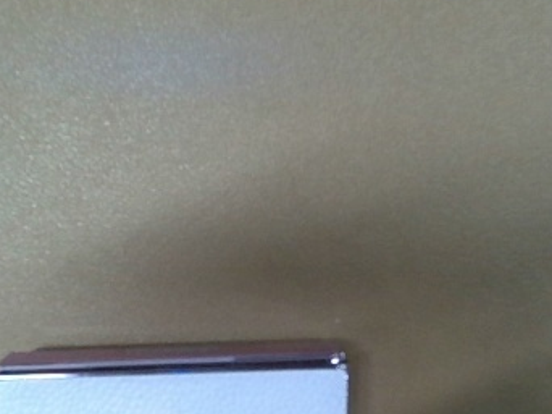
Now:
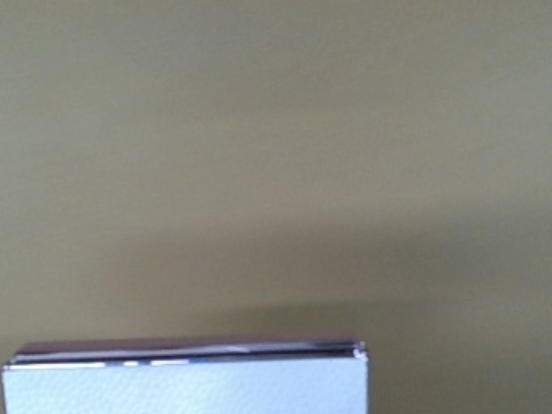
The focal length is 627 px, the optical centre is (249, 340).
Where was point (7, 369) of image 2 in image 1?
moved
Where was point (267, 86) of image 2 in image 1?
out of view
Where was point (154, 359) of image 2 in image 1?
moved
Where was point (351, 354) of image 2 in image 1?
moved
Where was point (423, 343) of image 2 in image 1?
out of view
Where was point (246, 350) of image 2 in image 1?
moved
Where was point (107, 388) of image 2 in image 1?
moved
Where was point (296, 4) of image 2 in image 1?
out of view
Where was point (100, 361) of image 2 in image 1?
moved
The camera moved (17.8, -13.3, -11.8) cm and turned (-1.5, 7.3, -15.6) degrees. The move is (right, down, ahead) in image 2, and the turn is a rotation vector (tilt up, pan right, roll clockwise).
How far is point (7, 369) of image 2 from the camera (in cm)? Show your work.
Match in image 1: it moved, so can't triangulate
Depth by eye: about 12.4 cm
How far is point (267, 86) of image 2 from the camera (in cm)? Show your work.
Match in image 1: out of view, so can't triangulate
Depth by eye: about 22.7 cm
